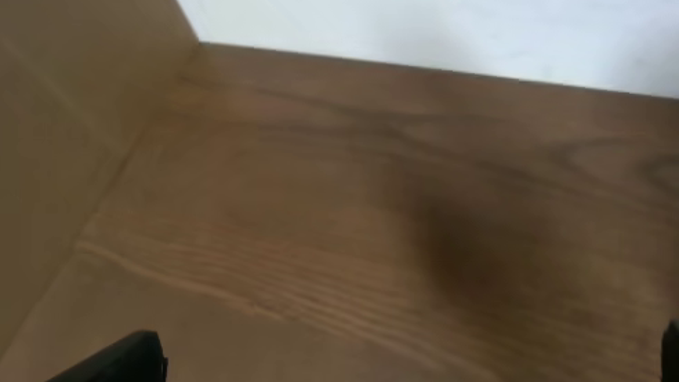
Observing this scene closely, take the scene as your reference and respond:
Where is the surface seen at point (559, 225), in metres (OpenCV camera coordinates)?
(0.221, 0.035, 0.445)

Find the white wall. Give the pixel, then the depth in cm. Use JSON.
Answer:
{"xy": [523, 4], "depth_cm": 46.1}

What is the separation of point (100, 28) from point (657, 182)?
0.631m

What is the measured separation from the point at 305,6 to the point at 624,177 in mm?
413

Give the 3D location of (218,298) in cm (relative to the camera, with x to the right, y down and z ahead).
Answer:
(-12.7, 11.3, 47.2)

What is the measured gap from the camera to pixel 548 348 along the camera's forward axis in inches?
15.39

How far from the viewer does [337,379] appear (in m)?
0.410

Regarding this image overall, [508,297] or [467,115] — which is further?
[467,115]

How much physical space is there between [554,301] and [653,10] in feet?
0.958

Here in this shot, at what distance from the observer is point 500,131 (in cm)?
51.3

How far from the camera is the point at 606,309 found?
1.305ft

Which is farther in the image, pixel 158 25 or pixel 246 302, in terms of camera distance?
pixel 158 25

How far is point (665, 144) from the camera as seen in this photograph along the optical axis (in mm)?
468

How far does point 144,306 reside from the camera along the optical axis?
0.482m

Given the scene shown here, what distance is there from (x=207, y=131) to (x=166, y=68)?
0.404 feet

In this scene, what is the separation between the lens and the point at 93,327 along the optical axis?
0.481 metres

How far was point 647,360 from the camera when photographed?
372 millimetres

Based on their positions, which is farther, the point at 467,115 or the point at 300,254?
the point at 467,115
